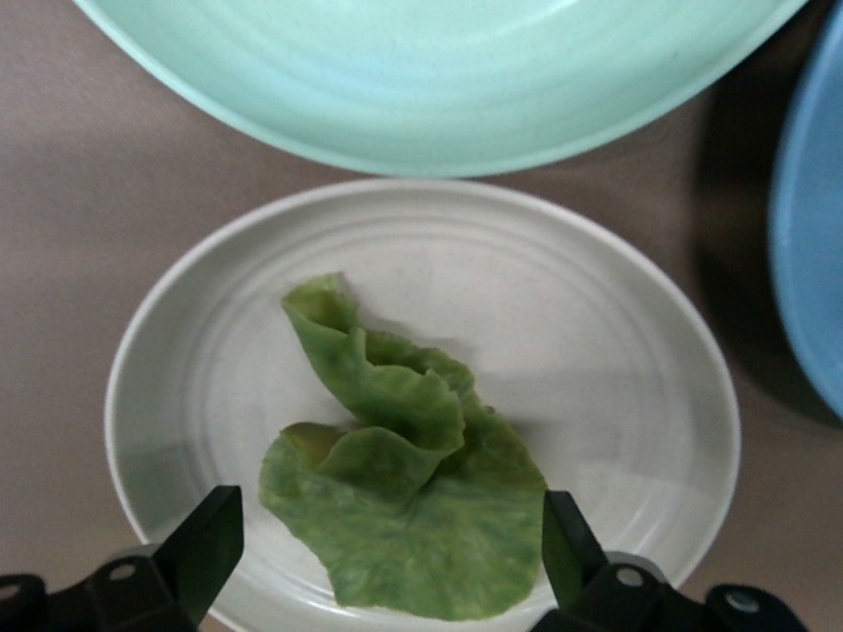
Question: Suppose the blue plate at pixel <806, 213> gets flicked horizontally so it crosses the whole picture before leaving. Does it go right or left?
Answer: left

Question: Which direction of camera yaw, left or right, would take the blue plate at pixel <806, 213> farther from the middle of the image?
Answer: left

